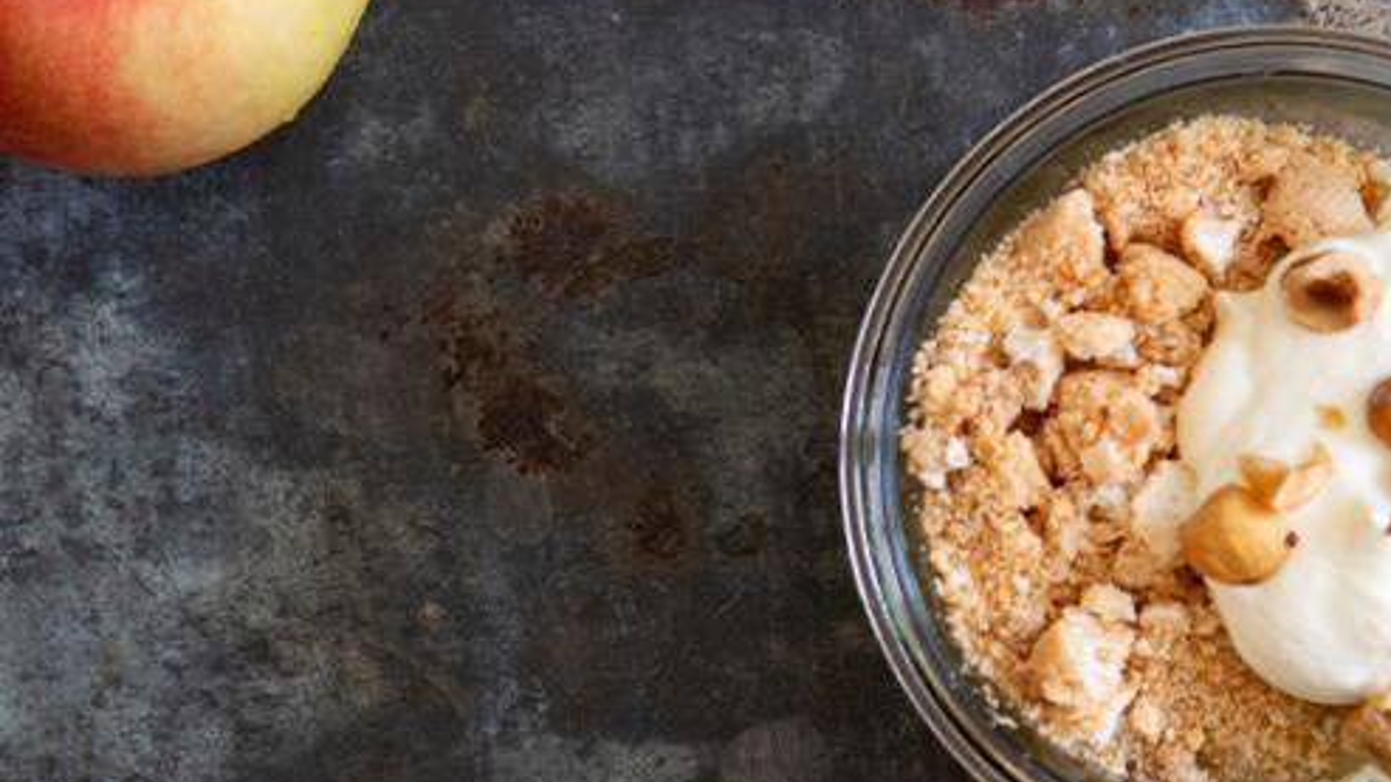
### Depth of the glass jar of dessert near (1282, 461) from the viewer in cm? Return JSON.
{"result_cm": 43.5}

### Guess how far the hazelnut near (1237, 537) is from the lens. In cm, please. Return JSON.
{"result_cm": 43.0}

### Tell me the distance between the camera and the white cream swirl near (1350, 518). In cm, please. Return JSON.
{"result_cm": 43.3}

### For the log: distance between the white cream swirl near (1350, 518) and the glass jar of dessert near (1282, 461) in cm? Return JSON.
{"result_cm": 1.1}

### The surface at (134, 405) is less than 100 cm from camera, true? Return JSON.
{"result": true}

